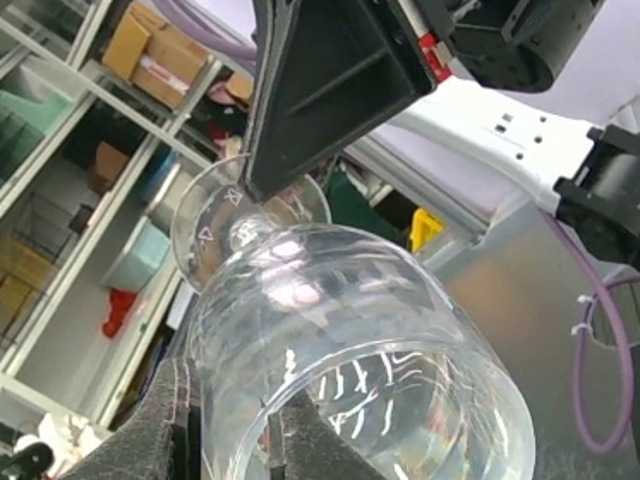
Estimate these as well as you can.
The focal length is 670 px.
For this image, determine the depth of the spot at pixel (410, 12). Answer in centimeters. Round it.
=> 28 cm
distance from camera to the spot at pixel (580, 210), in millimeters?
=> 522 mm
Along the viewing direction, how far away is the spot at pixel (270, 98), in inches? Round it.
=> 11 in
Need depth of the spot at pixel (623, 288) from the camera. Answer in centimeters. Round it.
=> 64 cm
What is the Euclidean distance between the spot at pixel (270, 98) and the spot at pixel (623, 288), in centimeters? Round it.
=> 49 cm
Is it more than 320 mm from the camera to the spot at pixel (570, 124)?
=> Yes
